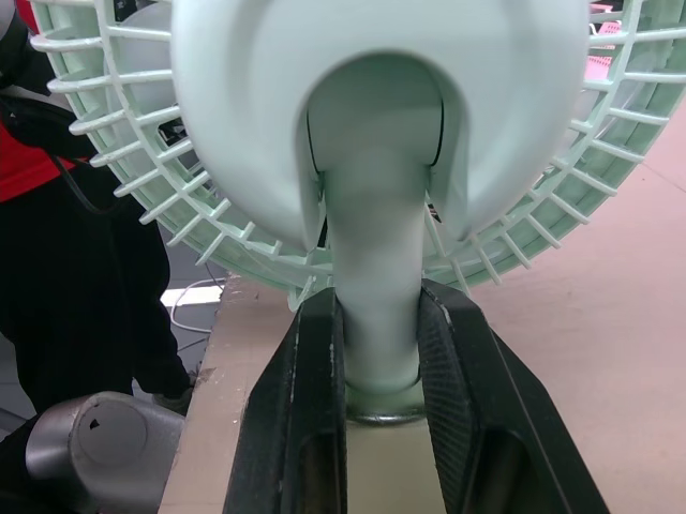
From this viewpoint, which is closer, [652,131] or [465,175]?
[465,175]

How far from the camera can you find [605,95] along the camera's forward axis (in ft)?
0.290

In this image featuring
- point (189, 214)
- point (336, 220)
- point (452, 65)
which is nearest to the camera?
point (452, 65)

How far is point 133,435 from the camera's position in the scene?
350 mm

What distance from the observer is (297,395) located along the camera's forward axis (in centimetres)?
6.2

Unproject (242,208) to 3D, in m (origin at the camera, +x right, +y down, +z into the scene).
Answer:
(-0.015, -0.008, 0.063)

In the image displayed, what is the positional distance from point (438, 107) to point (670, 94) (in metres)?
0.061

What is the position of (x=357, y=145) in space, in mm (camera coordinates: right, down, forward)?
(2, -18, 65)

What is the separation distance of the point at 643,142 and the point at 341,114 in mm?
73

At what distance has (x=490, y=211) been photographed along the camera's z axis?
0.206 ft

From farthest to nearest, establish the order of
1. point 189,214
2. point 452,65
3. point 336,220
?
point 189,214, point 336,220, point 452,65

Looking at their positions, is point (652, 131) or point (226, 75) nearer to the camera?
point (226, 75)

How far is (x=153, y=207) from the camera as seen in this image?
98mm

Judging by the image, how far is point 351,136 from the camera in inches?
2.51

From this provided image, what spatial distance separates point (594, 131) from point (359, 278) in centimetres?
6.2

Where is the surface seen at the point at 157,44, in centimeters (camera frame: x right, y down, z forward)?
(-3.8, -4.4, 8.4)

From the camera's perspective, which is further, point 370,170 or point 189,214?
point 189,214

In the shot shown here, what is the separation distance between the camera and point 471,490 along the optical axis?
62mm

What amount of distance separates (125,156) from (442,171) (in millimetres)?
70

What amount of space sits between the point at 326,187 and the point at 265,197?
0.015 m

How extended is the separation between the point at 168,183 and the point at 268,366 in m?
0.052

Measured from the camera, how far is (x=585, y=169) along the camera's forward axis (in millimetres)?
97

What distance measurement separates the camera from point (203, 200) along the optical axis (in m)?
0.100
